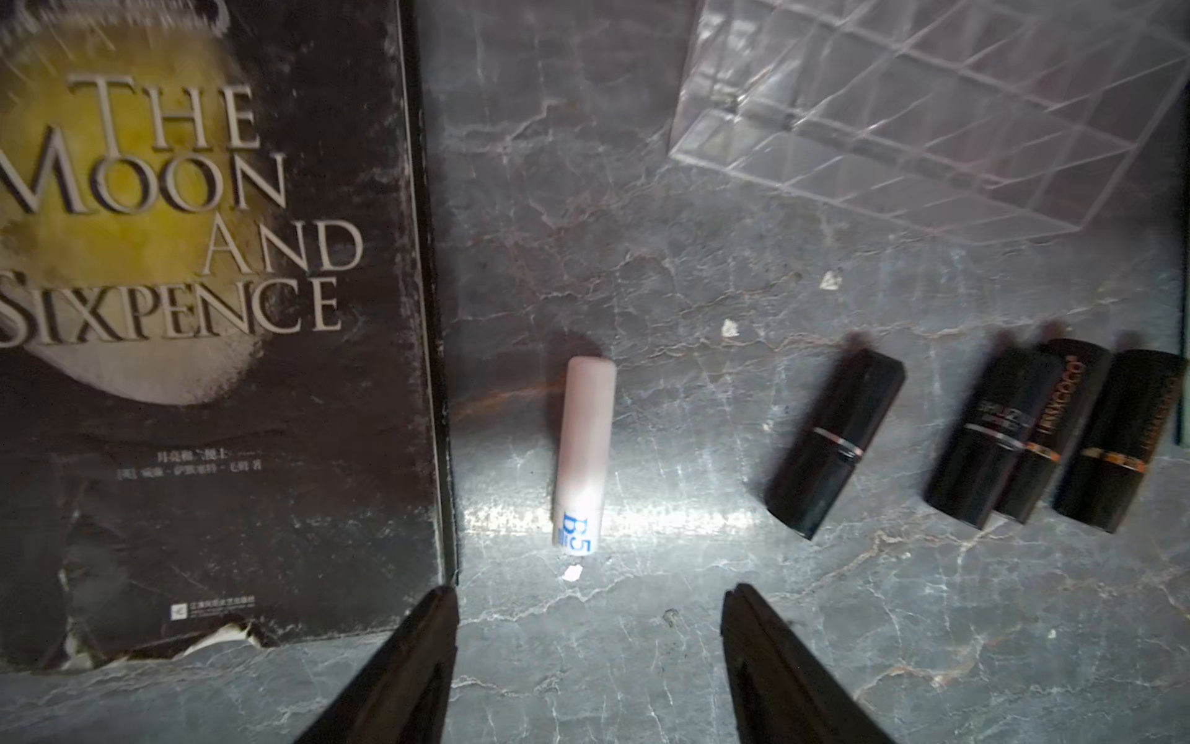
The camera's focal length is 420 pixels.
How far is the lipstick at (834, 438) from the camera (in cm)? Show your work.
True span ≈ 7.4 cm
Edges: (786, 524), (882, 355)
Span in pixels = √((882 - 786)² + (524 - 355)²) = 194 px
Depth = focal length × true span / span in pixels = 420 × 7.4 / 194 = 16.0 cm
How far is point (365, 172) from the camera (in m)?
0.128
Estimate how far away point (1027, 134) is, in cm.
18.1
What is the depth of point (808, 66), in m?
0.163
